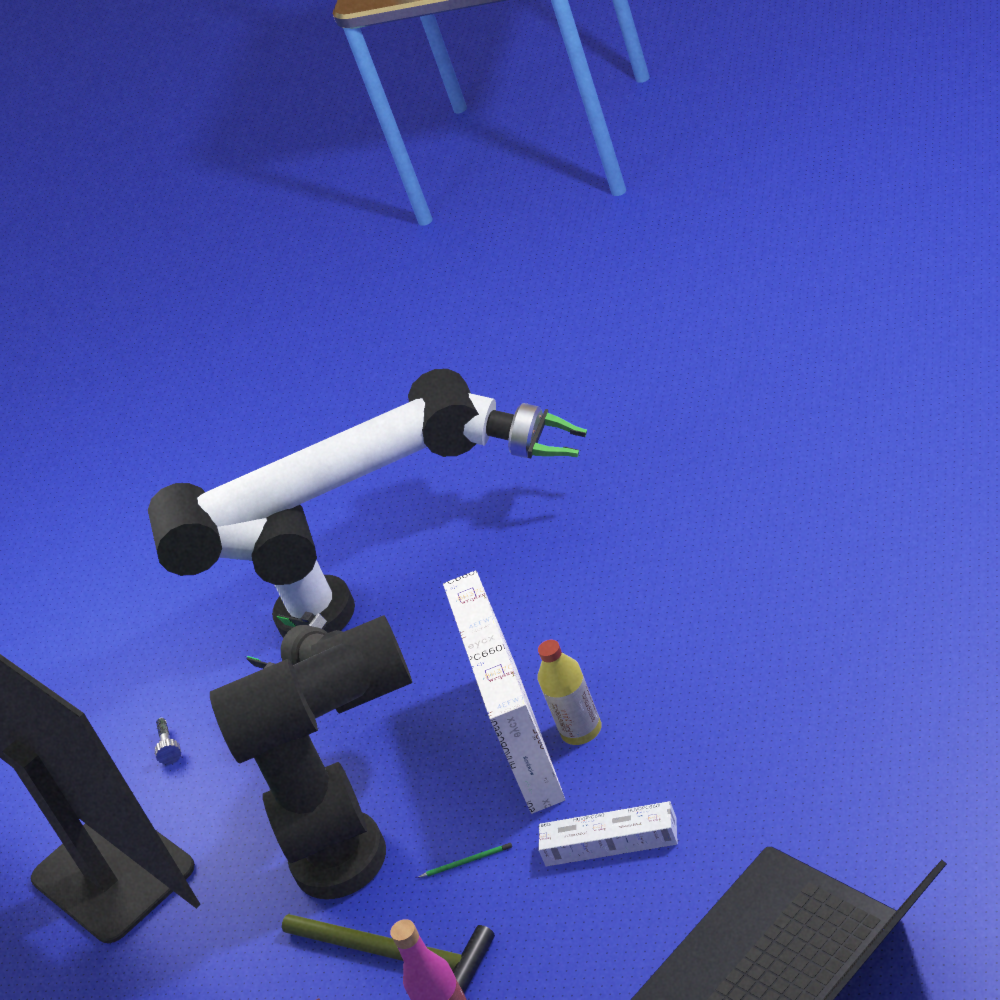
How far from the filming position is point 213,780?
3.216m

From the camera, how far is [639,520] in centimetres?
336.4

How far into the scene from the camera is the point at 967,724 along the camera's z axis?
2.880 m

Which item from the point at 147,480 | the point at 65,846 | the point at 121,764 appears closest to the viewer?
the point at 65,846

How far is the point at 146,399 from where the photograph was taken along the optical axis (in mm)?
4000

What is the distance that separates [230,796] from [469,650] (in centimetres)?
46.4

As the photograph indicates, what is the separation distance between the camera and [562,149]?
4.216 meters

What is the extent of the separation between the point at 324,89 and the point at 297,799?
7.152ft

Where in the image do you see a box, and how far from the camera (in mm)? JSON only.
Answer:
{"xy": [503, 692], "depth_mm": 2893}

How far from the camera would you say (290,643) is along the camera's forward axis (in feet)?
10.275

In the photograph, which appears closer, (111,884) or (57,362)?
(111,884)

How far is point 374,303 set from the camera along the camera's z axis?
4.014 meters

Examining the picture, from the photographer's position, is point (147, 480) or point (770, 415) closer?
point (770, 415)

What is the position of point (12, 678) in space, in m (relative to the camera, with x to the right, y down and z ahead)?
(-0.606, 0.222, 2.744)

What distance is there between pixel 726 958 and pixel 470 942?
0.336m

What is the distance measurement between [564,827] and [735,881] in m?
0.248

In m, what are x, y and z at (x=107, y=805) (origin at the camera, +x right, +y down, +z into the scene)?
(-0.502, 0.391, 2.827)

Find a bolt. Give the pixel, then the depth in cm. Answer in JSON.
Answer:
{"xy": [166, 745], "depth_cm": 324.5}

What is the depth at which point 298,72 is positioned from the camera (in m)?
4.760
